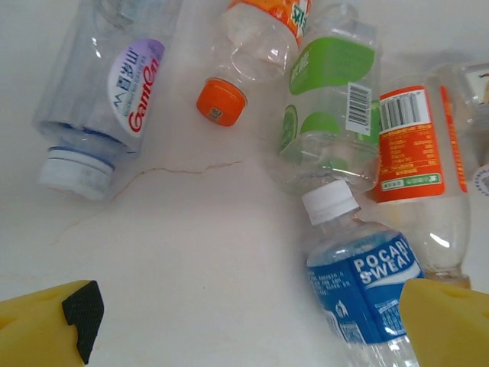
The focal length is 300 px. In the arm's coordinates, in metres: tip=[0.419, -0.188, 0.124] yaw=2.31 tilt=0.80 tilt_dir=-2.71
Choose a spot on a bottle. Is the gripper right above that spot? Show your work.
Bottle: pixel (362, 261)
Spot straight below the gripper: (200, 285)
Error right in the image ≈ 0.076 m
Error up in the image ≈ 0.012 m
Image right, in the arm's axes = (cos(yaw), sin(yaw)) = (cos(2.31), sin(2.31)) = (-0.674, 0.739)
Image up, in the arm's axes = (-sin(yaw), cos(yaw)) = (-0.739, -0.674)
Move = error right × image right + error up × image up = 0.076 × (-0.674, 0.739) + 0.012 × (-0.739, -0.674) = (-0.060, 0.048) m
Target = tip + move = (0.419, -0.188) + (-0.060, 0.048) = (0.359, -0.140) m
Length of the move = √((-0.060)² + 0.048²) = 0.077 m
Lined up (within 0.02 m)? 0.077 ≥ 0.02, so no
